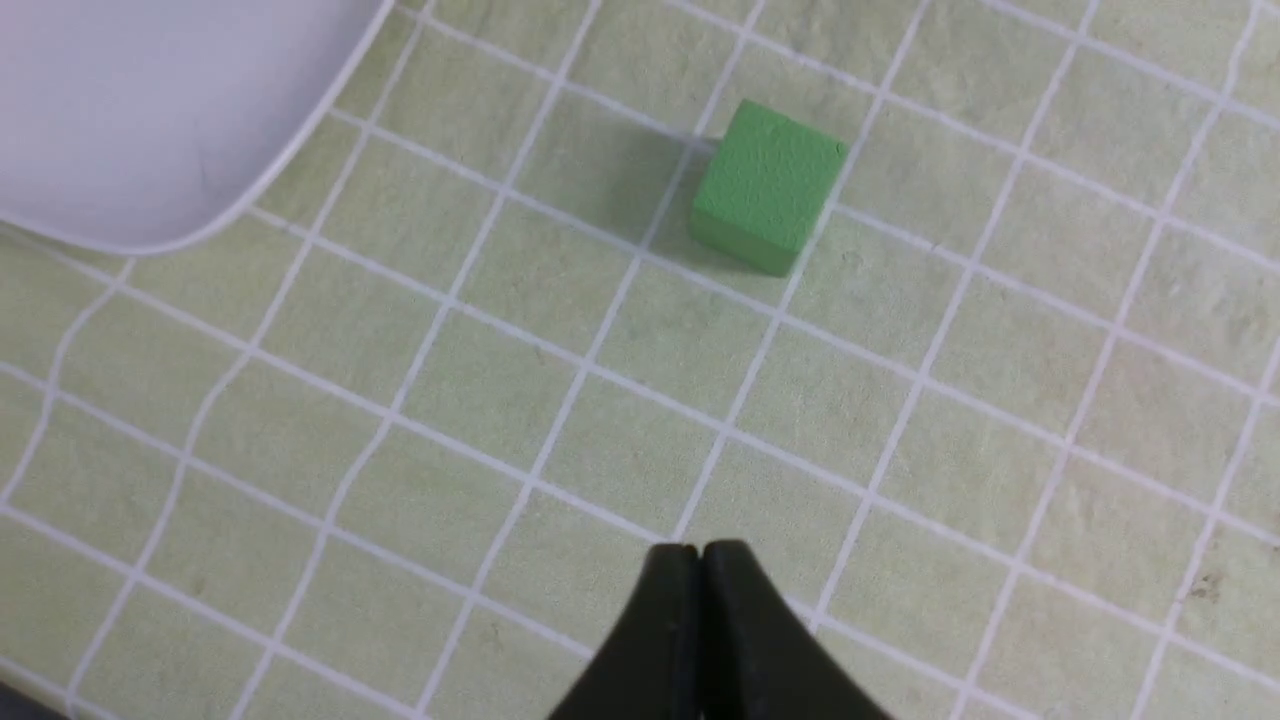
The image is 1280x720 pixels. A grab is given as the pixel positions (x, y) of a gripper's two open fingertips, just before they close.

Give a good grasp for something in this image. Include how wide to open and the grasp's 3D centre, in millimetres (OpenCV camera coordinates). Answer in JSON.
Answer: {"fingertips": [[680, 168], [843, 241]], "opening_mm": 57, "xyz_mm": [32, -55, 289]}

